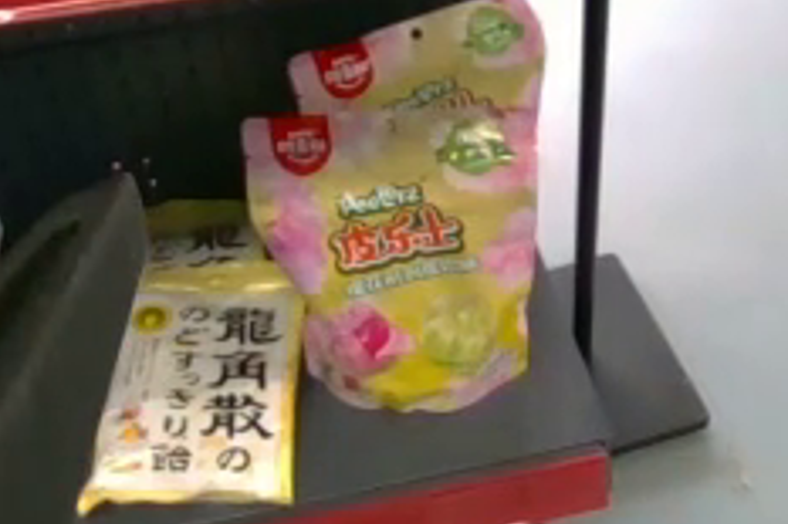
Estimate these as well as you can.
Query: Can the hand, opened 4 inches, get around the yellow packet at (x=390, y=191)? Return a boolean.
Result: false
